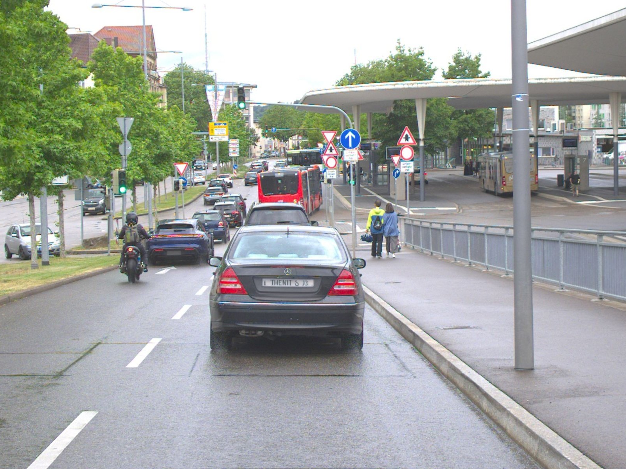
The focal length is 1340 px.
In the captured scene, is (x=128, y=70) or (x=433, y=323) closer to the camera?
(x=433, y=323)

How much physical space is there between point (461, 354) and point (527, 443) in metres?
4.48

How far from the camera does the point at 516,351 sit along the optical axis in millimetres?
13230

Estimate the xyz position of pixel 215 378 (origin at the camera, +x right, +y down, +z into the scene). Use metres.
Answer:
(-0.91, 1.34, 12.54)

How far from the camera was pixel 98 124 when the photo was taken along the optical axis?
43.7m

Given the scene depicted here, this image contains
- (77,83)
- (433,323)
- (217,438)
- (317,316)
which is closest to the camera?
(217,438)

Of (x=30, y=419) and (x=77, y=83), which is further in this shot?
(x=77, y=83)

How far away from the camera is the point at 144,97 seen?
181ft

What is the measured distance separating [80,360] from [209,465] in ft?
20.3

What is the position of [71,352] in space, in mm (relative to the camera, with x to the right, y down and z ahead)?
(-2647, 1285, 14649)

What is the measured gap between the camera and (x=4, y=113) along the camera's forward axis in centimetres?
2665

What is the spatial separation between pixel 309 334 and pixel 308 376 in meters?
1.10

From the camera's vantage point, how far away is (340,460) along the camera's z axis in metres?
8.32

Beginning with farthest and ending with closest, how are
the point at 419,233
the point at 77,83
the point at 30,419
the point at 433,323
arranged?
the point at 419,233 > the point at 77,83 > the point at 433,323 > the point at 30,419

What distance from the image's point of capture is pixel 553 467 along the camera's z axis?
25.9 feet

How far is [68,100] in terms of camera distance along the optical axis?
36609mm

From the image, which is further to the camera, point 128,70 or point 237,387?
point 128,70

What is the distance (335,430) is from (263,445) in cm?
73

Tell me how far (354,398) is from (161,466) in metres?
3.39

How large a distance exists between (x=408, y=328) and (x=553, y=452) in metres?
9.32

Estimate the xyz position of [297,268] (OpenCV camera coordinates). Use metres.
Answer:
(-0.16, 0.35, 13.68)

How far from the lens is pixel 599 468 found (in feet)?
23.8

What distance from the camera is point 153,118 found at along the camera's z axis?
5550 cm
